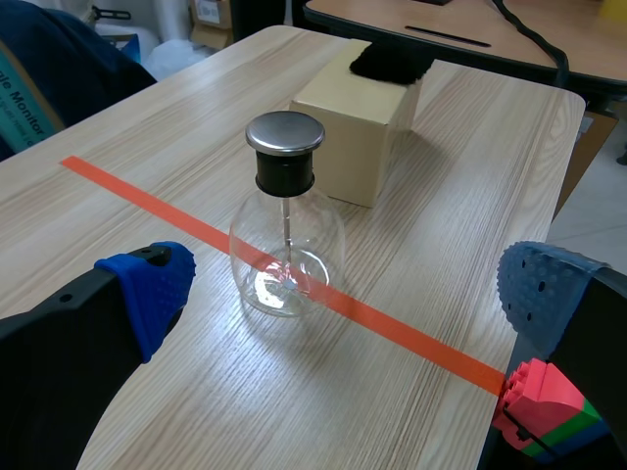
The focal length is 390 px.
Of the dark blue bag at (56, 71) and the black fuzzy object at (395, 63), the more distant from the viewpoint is the dark blue bag.
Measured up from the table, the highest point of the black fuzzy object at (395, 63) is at 112 mm.
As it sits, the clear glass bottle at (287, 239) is 154 mm tall.
